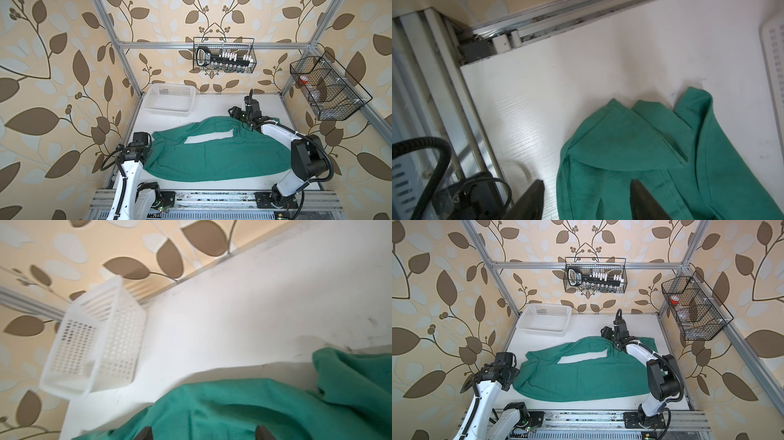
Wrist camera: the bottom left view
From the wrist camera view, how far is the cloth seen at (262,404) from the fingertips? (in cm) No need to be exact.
roughly 12 cm

